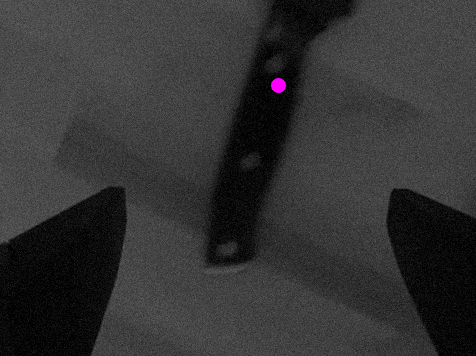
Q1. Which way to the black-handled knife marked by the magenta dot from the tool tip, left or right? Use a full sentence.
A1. Relative to my fingers, the black-handled knife marked by the magenta dot is on my right.

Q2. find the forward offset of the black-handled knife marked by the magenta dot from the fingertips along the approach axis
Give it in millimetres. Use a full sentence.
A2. Along where the gripper points, the separation between its tips and the black-handled knife marked by the magenta dot is 63 mm.

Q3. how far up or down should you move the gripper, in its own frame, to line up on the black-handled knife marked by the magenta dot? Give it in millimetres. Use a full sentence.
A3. In the eye-in-hand camera, the up/down gap between the gripper's aim and the black-handled knife marked by the magenta dot is 13 mm up.

